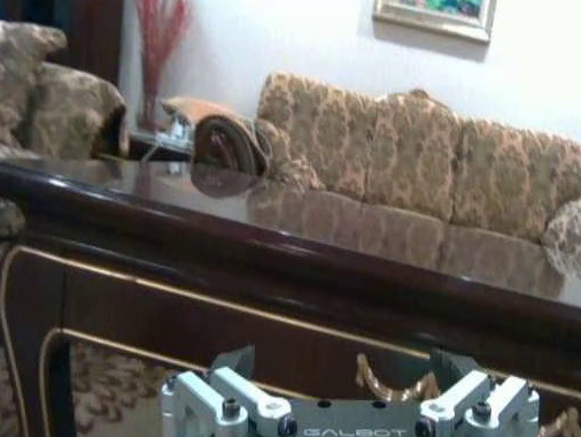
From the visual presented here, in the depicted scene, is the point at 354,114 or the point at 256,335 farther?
the point at 354,114

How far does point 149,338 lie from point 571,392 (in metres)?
0.693

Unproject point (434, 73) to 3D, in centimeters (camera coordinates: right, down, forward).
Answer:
(100.1, -75.9, 254.0)

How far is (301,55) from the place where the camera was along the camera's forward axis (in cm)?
269.9

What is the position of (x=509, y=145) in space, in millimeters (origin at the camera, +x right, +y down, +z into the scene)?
(1331, -335, 2175)

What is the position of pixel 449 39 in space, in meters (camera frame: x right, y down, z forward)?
(1.094, -0.924, 2.509)

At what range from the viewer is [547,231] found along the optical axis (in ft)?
6.871

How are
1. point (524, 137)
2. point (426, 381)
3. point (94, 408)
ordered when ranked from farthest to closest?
point (524, 137)
point (94, 408)
point (426, 381)

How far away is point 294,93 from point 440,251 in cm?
183.6

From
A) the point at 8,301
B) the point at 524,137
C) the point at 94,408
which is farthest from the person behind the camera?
the point at 524,137

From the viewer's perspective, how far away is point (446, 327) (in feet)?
1.854

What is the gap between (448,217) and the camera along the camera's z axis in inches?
83.97

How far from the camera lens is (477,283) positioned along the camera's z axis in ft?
1.764

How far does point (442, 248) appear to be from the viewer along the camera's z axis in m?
0.739

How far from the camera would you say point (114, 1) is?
2.804 meters

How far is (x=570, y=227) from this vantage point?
6.241 ft

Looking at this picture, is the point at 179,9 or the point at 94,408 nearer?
the point at 94,408

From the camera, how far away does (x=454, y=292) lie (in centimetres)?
53.7

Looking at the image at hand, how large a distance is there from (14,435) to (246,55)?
7.398 feet

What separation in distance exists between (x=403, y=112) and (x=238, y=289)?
1.965 meters

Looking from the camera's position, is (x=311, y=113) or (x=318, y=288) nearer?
(x=318, y=288)

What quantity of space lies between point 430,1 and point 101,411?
2.560 meters

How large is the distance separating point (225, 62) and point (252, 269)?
2410mm
